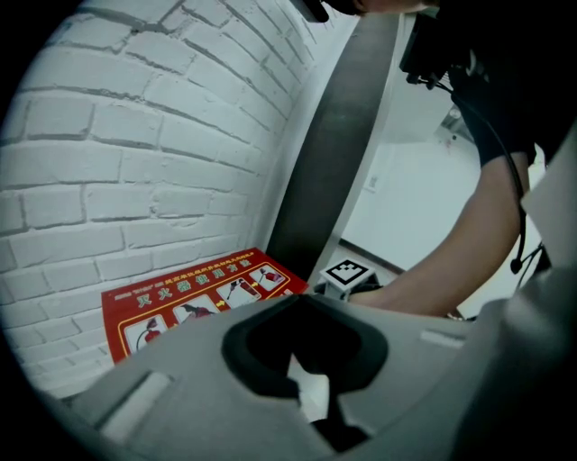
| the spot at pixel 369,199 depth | 2648 mm |
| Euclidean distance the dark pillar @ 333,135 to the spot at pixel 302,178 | 169 mm |
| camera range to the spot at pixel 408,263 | 2393 mm |
